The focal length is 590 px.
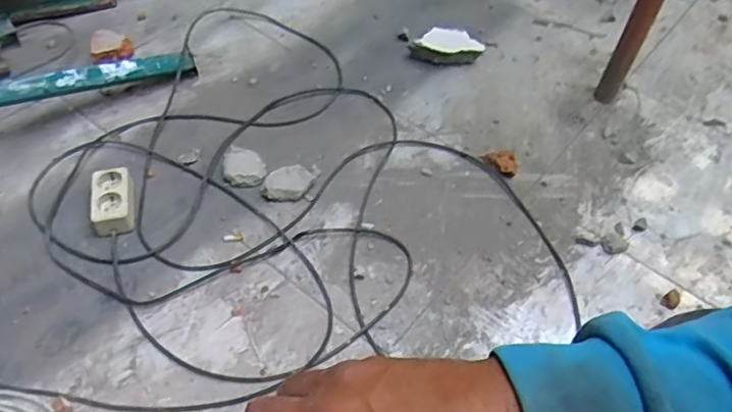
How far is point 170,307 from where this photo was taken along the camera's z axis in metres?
0.855

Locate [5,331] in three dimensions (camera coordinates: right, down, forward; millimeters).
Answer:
(-493, 172, 813)

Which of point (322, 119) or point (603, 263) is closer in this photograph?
point (603, 263)

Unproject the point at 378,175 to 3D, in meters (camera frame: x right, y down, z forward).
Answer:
(0.022, -0.052, 1.035)

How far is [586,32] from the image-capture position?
1357 millimetres

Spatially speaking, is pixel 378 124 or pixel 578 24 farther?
pixel 578 24

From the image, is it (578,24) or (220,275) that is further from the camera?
(578,24)

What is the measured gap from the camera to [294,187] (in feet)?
3.198

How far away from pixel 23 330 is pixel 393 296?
516 millimetres

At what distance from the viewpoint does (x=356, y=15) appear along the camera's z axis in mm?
1306

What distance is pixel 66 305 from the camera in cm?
84.4

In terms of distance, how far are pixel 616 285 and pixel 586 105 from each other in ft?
1.369

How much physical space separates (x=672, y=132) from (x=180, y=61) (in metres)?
0.957

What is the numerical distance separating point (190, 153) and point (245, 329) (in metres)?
0.351

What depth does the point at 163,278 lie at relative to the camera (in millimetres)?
880

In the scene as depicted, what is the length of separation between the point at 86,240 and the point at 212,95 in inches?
14.68

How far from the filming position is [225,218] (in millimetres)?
952

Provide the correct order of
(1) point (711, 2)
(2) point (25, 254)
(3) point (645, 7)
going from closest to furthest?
1. (2) point (25, 254)
2. (3) point (645, 7)
3. (1) point (711, 2)

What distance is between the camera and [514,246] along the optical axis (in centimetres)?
96.2

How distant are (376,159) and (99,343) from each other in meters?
0.529

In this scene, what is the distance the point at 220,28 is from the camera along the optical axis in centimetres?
127.1

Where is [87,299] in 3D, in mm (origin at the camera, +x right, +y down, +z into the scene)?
(-400, 134, 852)

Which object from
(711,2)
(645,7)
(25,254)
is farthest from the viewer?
(711,2)
